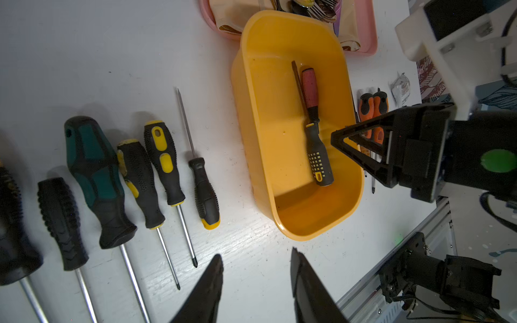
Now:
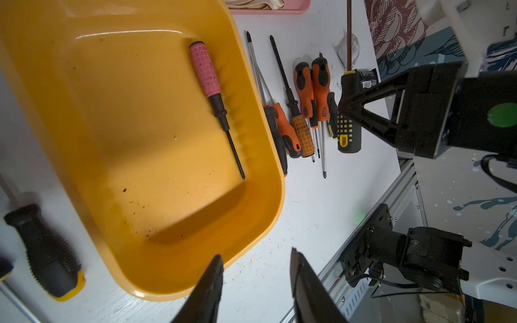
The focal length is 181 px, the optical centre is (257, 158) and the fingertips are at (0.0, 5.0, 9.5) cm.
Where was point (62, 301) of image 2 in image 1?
[208, 229]
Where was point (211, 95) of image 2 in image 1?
[311, 106]
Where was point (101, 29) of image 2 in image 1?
[255, 53]
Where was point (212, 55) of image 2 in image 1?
[316, 78]
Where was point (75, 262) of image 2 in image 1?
[217, 205]
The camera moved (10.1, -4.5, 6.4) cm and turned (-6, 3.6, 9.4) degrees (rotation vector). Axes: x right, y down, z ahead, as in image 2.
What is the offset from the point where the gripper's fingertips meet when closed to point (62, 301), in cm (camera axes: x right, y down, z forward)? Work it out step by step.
Same point in image 1: (208, 229)
Lens distortion: small
With the camera's turn undone = (208, 229) rotated by (6, -3.6, -9.4) degrees = (208, 217)
Disparity in x = 208 - 62 = 146 px
Pixels from centre = 208 - 257 = -49 px
Depth = (focal length · move right - pixels from centre · move ahead) / disparity = (181 · 10.1 - (-49) · 6.4) / 146 = (1828.1 - (-313.6)) / 146 = 2141.7 / 146 = 14.7 cm
Right of the camera ≈ -15.9 cm
Down from the camera ≈ 11.0 cm
From the fingertips = (right, down, depth) - fingertips = (-15.9, 11.0, 14.7) - (0.0, 5.0, 9.5) = (-15.9, 6.0, 5.2) cm
If I closed now, would that point be between the fingertips? no
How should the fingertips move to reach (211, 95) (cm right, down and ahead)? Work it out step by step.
Same point in image 1: (311, 106)
Lens distortion: small
With the camera's turn undone = (311, 106) rotated by (6, -3.6, -9.4) degrees = (290, 78)
Disparity in x = 290 - 211 = 79 px
Pixels from centre = 290 - 257 = 33 px
Depth = (focal length · move right - pixels from centre · move ahead) / disparity = (181 · 10.1 - 33 · 6.4) / 79 = (1828.1 - 211.2) / 79 = 1616.9 / 79 = 20.5 cm
Right of the camera ≈ -5.1 cm
Down from the camera ≈ -6.7 cm
From the fingertips = (right, down, depth) - fingertips = (-5.1, -6.7, 20.5) - (0.0, 5.0, 9.5) = (-5.1, -11.7, 11.0) cm
If I closed now, would that point be between the fingertips? no
